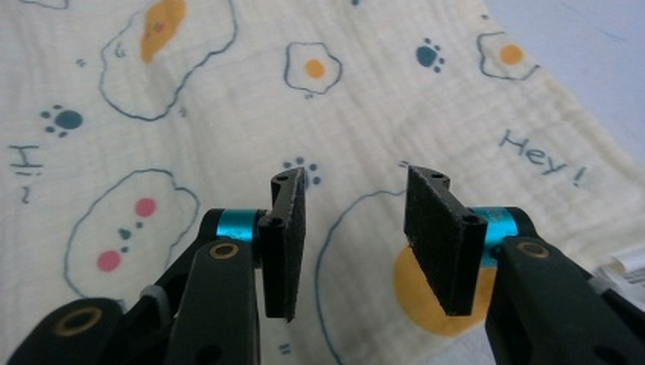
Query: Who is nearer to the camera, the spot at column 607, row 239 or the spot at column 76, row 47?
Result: The spot at column 607, row 239.
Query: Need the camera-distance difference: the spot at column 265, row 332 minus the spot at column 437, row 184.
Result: Approximately 1.0in.
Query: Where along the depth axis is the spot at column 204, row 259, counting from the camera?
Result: Approximately 2.5in.
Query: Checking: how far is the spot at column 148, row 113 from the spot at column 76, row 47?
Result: Approximately 2.6in.
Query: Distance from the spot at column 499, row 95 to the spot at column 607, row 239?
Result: Approximately 2.8in.
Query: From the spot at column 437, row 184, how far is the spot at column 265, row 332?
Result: Approximately 2.9in.
